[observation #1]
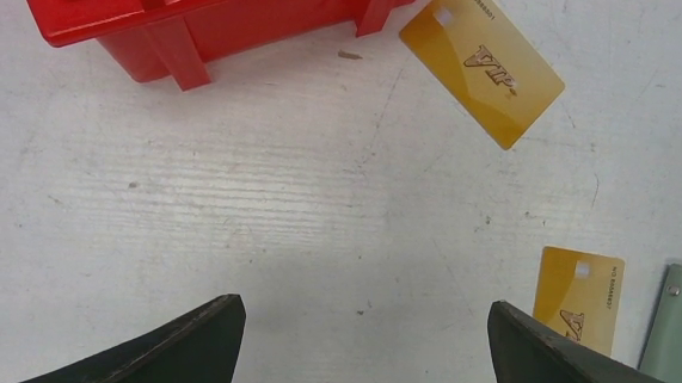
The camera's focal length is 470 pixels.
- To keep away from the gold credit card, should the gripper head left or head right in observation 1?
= left
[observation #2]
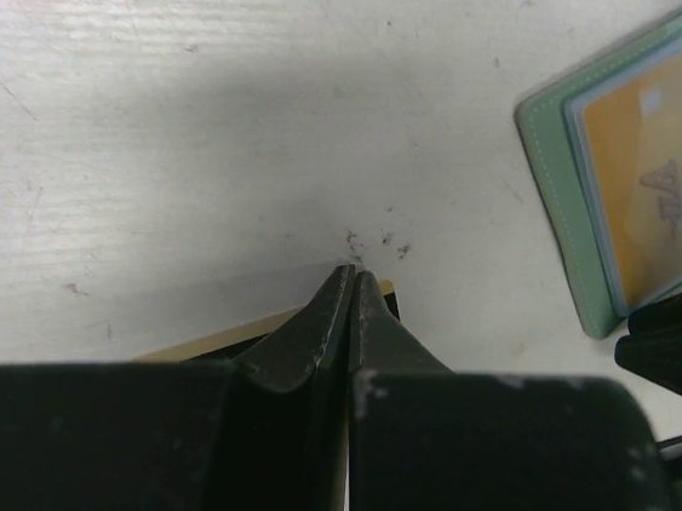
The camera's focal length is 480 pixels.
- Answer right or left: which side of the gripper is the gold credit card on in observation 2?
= right
